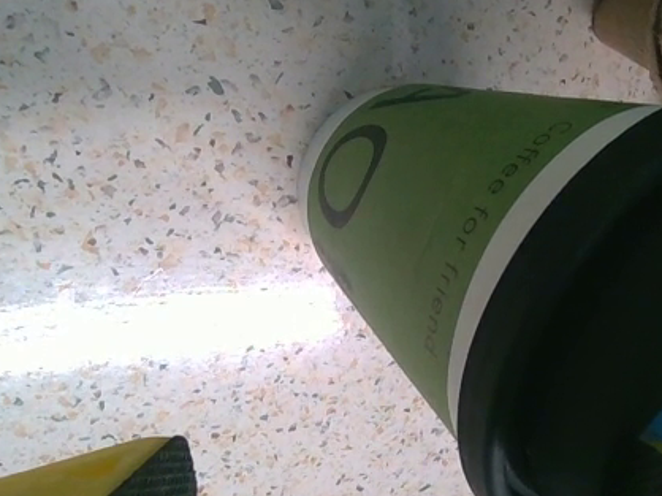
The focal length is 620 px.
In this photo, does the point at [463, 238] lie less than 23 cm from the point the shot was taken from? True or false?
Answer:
true
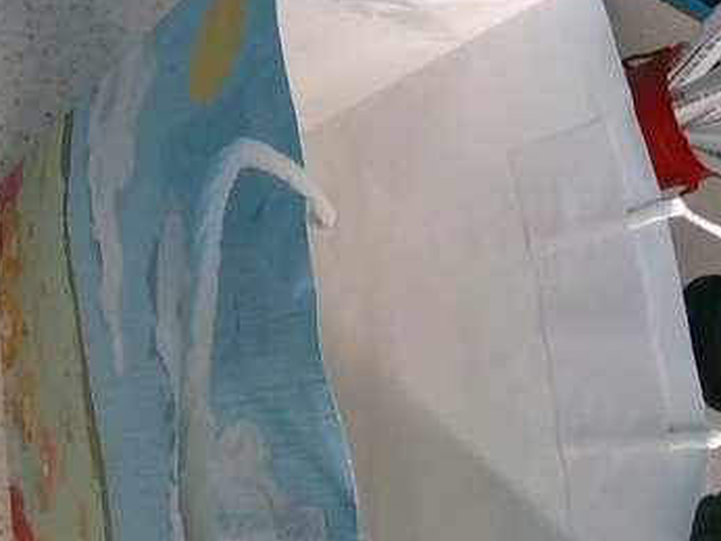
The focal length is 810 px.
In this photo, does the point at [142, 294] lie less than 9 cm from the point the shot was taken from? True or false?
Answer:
false
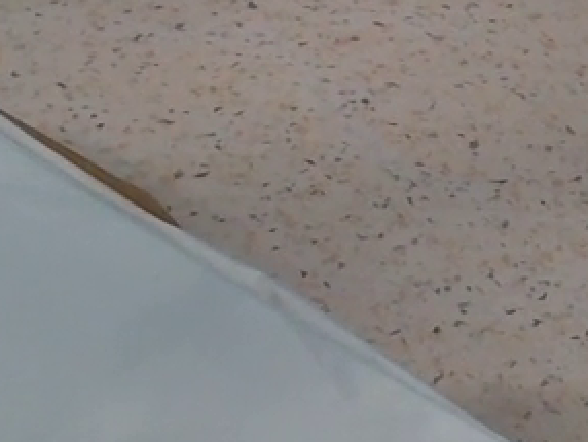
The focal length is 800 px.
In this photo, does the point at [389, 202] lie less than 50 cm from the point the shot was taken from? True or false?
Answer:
true
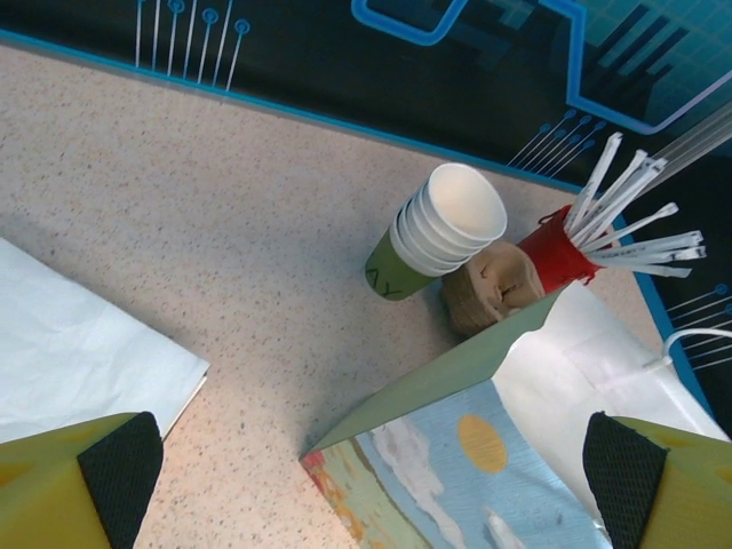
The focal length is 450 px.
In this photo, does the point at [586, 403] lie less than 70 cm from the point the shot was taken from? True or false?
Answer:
true
